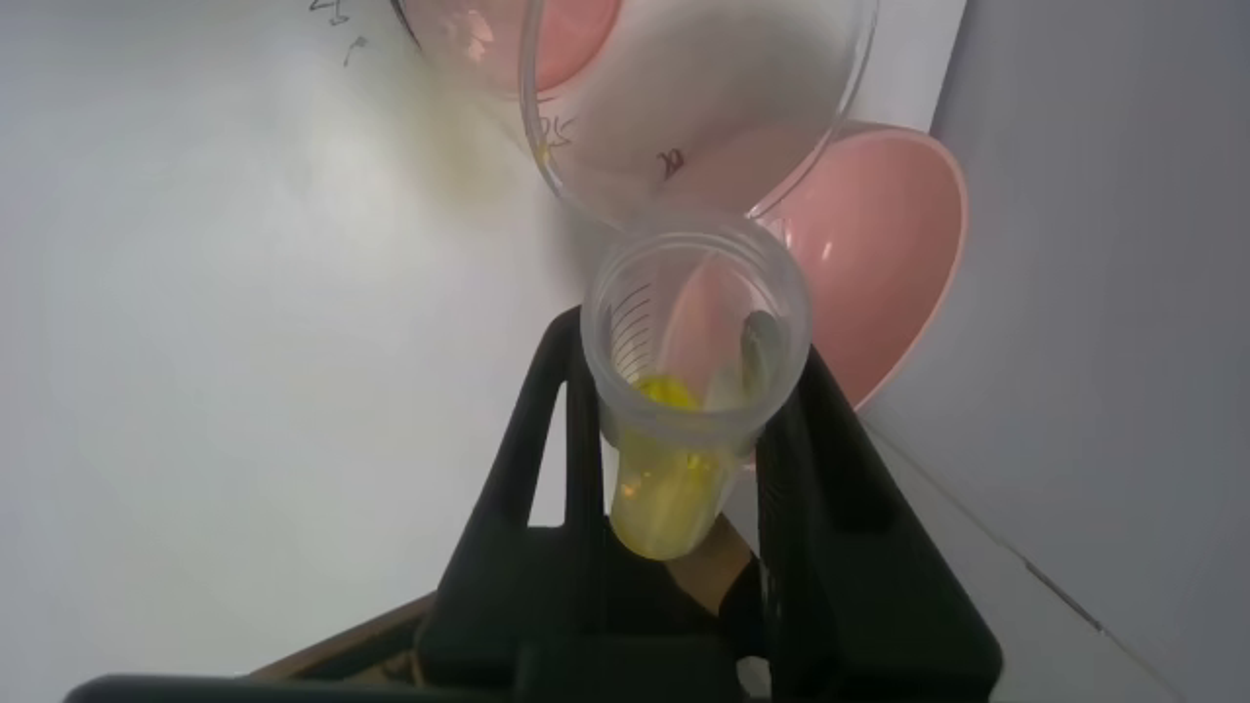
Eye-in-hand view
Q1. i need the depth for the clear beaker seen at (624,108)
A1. 9.2 inches.

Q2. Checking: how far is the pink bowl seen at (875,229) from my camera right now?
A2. 11.0 inches.

